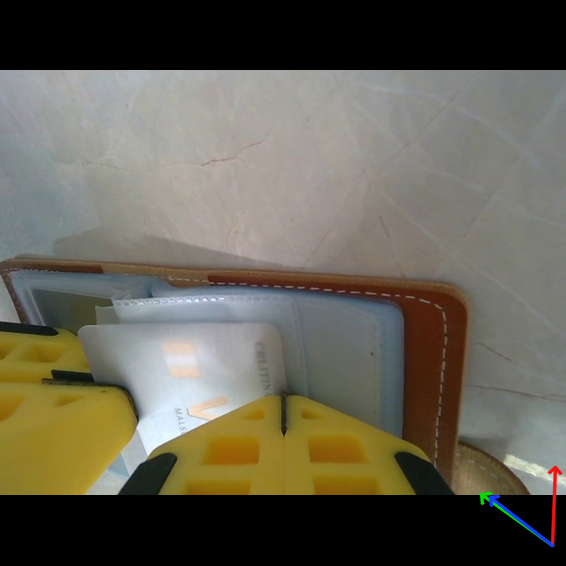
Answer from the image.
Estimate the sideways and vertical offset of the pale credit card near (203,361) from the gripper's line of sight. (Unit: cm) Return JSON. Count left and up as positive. {"left_cm": 2.1, "up_cm": 1.4}
